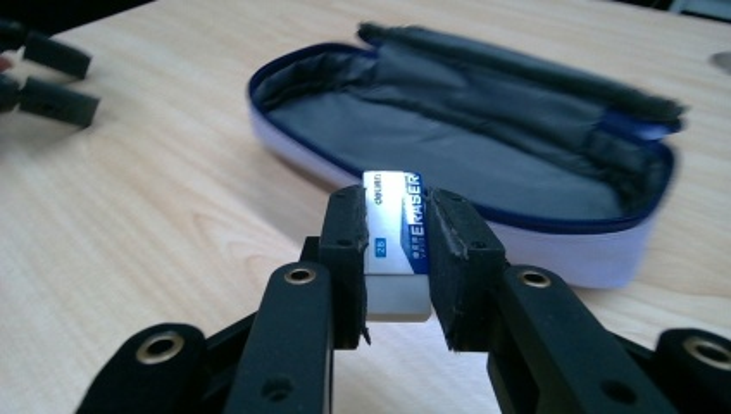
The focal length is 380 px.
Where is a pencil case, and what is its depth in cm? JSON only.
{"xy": [521, 133], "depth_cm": 23.0}
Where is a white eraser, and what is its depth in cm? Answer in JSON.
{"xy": [397, 256], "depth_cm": 9.5}
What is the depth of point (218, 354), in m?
0.063
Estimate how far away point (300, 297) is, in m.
0.065
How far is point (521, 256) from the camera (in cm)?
14.9
